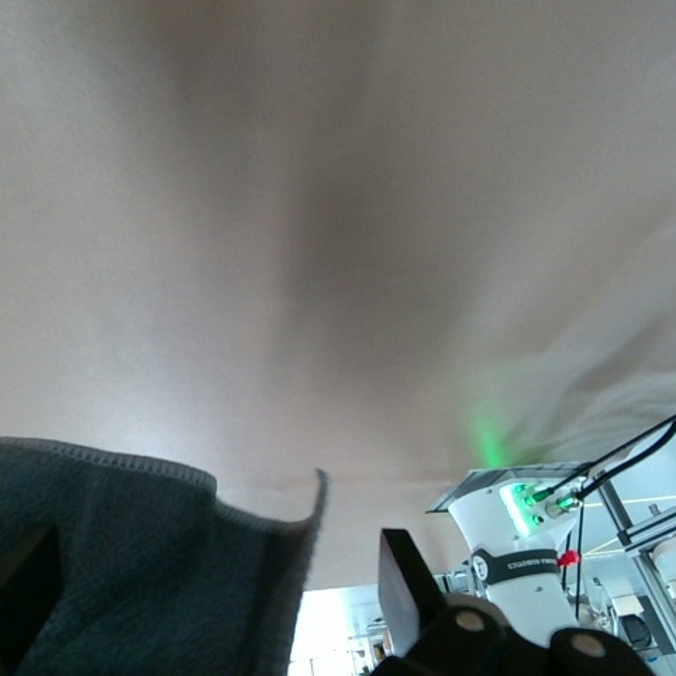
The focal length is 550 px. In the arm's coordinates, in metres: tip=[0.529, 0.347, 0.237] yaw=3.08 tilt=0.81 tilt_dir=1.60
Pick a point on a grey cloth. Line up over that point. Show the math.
Grey cloth: at (135, 556)
Spot straight below the gripper: (223, 538)
Gap right in the image ≈ -0.025 m
Gap up in the image ≈ 0.005 m (as if seen from straight overhead; perspective puts the point's pixel below the landing spot)
Image right, in the arm's axes = (cos(yaw), sin(yaw)) = (cos(3.08), sin(3.08)) = (-0.998, 0.062)
Image up, in the arm's axes = (-sin(yaw), cos(yaw)) = (-0.062, -0.998)
Move = gap right × image right + gap up × image up = -0.025 × (-0.998, 0.062) + 0.005 × (-0.062, -0.998) = (0.025, -0.007) m
New position = tip + move = (0.529, 0.347) + (0.025, -0.007) = (0.554, 0.340) m
Distance to move = √(0.025² + (-0.007)²) = 0.026 m
Lined up before moving (within 0.02 m)? 0.026 ≥ 0.02, so no
